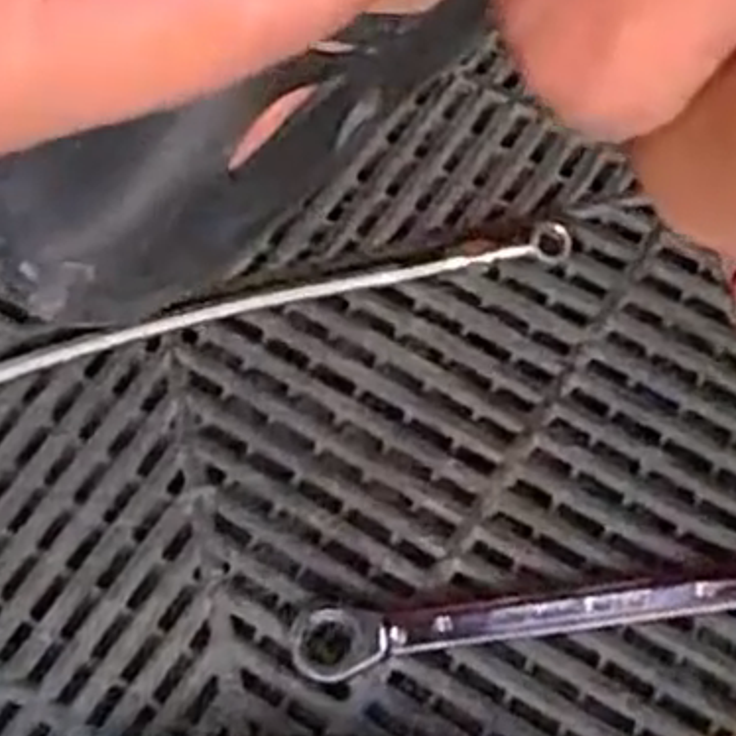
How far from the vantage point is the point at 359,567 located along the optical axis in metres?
0.42

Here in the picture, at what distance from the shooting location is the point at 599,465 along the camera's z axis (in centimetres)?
42.6

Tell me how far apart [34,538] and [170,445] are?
2.20 inches

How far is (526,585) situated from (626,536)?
0.04 m

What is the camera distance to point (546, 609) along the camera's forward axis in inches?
15.58

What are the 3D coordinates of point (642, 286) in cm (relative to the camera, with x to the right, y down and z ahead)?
(9.9, -2.9, 44.9)

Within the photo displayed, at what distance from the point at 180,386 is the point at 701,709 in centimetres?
20.9

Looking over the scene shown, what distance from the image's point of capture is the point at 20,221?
1.362ft

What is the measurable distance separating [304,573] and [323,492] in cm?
2.9

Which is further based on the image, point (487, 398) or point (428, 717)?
point (487, 398)

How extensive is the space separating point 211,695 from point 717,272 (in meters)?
0.23

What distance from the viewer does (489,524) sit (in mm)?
417

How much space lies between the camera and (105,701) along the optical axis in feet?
1.32

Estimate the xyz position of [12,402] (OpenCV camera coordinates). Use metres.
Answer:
(-0.127, 0.013, 0.450)

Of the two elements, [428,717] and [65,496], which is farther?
[65,496]

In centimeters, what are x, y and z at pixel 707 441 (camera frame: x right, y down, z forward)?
(11.7, 2.5, 42.6)

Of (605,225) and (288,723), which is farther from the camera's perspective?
(605,225)

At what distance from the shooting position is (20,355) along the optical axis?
1.503 ft

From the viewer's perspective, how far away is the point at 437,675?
0.40 metres

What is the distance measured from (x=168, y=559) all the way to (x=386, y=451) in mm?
83

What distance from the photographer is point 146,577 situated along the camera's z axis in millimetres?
419
